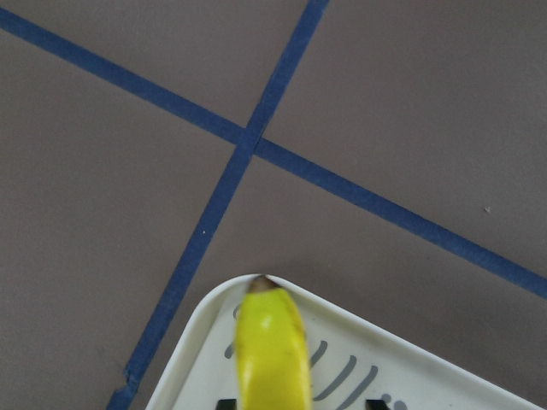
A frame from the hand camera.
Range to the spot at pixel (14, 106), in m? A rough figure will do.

About 0.20 meters from the camera.

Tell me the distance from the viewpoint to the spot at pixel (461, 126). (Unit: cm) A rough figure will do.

I'd estimate 21 centimeters.

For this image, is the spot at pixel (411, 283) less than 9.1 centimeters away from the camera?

no

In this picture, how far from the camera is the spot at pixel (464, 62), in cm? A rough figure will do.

It's roughly 21 centimeters from the lens.

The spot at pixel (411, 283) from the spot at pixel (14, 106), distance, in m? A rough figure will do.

They're about 0.22 meters apart.

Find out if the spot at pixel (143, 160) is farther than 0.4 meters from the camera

no

